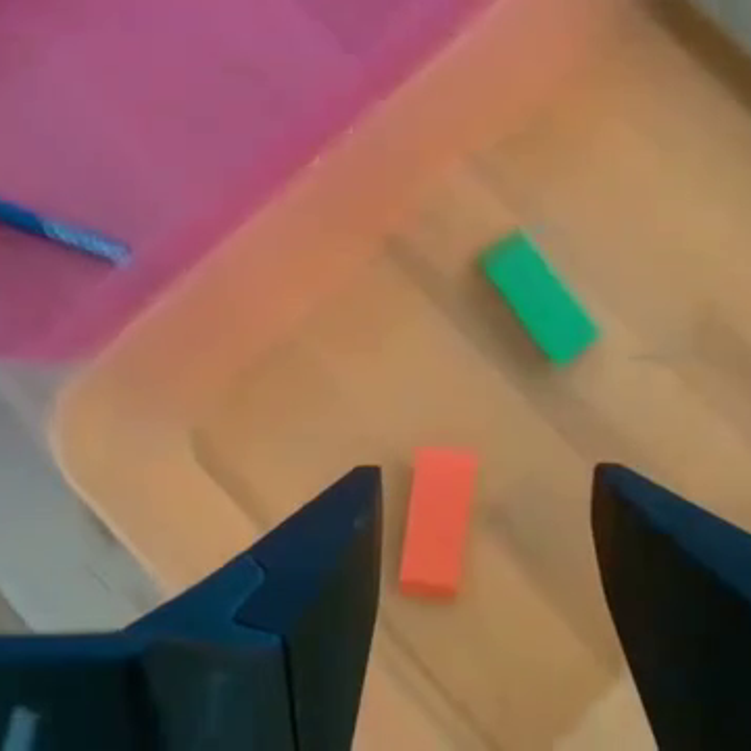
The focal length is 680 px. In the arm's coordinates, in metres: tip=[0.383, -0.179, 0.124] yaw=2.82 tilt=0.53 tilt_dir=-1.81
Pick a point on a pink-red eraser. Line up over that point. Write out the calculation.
Pink-red eraser: pixel (437, 520)
Where the gripper would land: (479, 494)
Offset right in the image: about -0.015 m
Offset up in the image: about -0.009 m
Image right, in the arm's axes = (cos(yaw), sin(yaw)) = (cos(2.82), sin(2.82)) = (-0.949, 0.316)
Image up, in the arm's axes = (-sin(yaw), cos(yaw)) = (-0.316, -0.949)
Move = offset right * image right + offset up * image up = -0.015 * (-0.949, 0.316) + (-0.009) * (-0.316, -0.949) = (0.017, 0.004) m
New position = tip + move = (0.383, -0.179) + (0.017, 0.004) = (0.400, -0.175) m
Length of the move = sqrt(0.017^2 + 0.004^2) = 0.017 m
Lined up before the move (within 0.02 m)? 0.017 < 0.02, so yes
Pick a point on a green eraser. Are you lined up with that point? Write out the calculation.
Green eraser: pixel (541, 297)
Where the gripper would land: (479, 494)
Offset right in the image: about 0.022 m
Offset up in the image: about 0.068 m
Image right, in the arm's axes = (cos(yaw), sin(yaw)) = (cos(2.82), sin(2.82)) = (-0.949, 0.316)
Image up, in the arm's axes = (-sin(yaw), cos(yaw)) = (-0.316, -0.949)
Move = offset right * image right + offset up * image up = 0.022 * (-0.949, 0.316) + 0.068 * (-0.316, -0.949) = (-0.042, -0.058) m
New position = tip + move = (0.383, -0.179) + (-0.042, -0.058) = (0.341, -0.237) m
Length of the move = sqrt((-0.042)^2 + (-0.058)^2) = 0.072 m
Lined up (within 0.02 m)? 0.072 >= 0.02, so no
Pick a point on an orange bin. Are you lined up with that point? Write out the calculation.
Orange bin: pixel (733, 397)
Where the gripper would land: (479, 494)
Offset right in the image: about 0.090 m
Offset up in the image: about 0.034 m
Image right, in the arm's axes = (cos(yaw), sin(yaw)) = (cos(2.82), sin(2.82)) = (-0.949, 0.316)
Image up, in the arm's axes = (-sin(yaw), cos(yaw)) = (-0.316, -0.949)
Move = offset right * image right + offset up * image up = 0.090 * (-0.949, 0.316) + 0.034 * (-0.316, -0.949) = (-0.096, -0.004) m
New position = tip + move = (0.383, -0.179) + (-0.096, -0.004) = (0.287, -0.183) m
Length of the move = sqrt((-0.096)^2 + (-0.004)^2) = 0.096 m
Lined up (within 0.02 m)? 0.096 >= 0.02, so no
